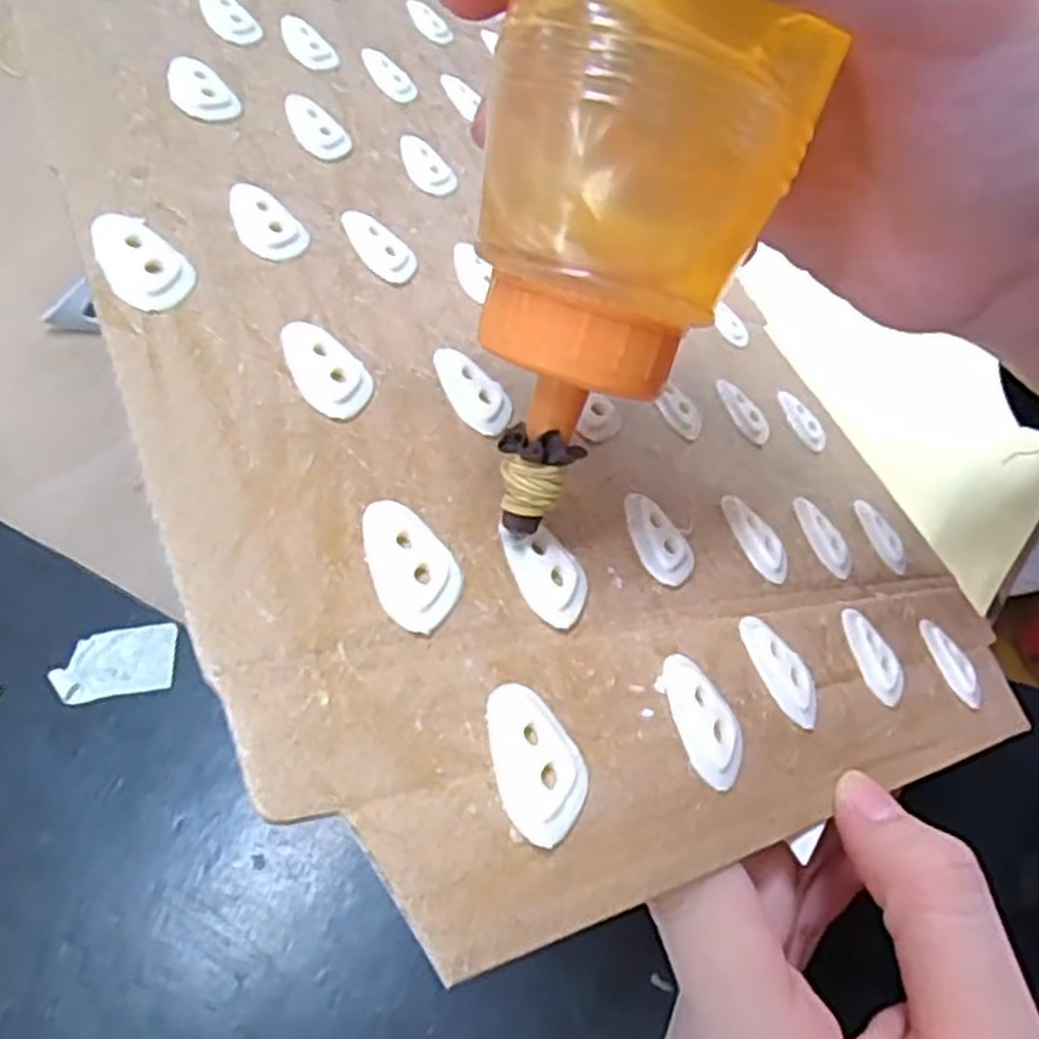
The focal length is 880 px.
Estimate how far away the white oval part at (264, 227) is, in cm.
19.8
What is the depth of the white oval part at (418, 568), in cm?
15.3
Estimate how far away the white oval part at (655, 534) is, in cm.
19.9
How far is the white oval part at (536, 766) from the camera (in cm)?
14.1
